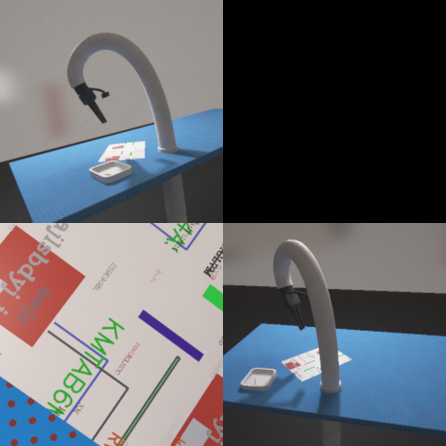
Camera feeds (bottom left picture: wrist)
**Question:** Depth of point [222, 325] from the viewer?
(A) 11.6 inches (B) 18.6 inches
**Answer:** (A) 11.6 inches

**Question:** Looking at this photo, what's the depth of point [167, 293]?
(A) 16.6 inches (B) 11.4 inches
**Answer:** (B) 11.4 inches

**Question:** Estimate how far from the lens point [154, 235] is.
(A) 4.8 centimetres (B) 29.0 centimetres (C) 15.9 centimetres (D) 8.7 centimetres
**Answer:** (B) 29.0 centimetres

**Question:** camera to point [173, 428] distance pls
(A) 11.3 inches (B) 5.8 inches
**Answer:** (A) 11.3 inches

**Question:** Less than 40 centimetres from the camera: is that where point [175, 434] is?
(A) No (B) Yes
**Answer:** (B) Yes

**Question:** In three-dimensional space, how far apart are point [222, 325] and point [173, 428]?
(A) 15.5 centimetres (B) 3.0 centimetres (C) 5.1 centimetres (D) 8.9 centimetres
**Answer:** (D) 8.9 centimetres

